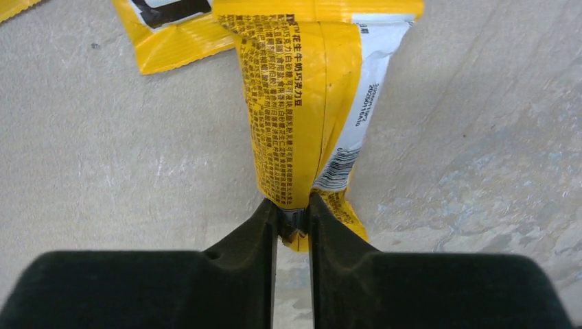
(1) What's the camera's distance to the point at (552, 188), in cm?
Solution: Roughly 16.5 centimeters.
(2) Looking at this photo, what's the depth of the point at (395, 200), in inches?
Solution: 6.3 inches.
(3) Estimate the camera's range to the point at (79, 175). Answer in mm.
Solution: I'd estimate 138 millimeters.
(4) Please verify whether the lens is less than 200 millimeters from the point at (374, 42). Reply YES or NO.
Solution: YES
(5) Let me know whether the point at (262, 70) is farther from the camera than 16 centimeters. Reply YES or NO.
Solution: NO
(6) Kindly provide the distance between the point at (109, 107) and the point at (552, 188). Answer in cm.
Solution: They're about 23.0 centimeters apart.
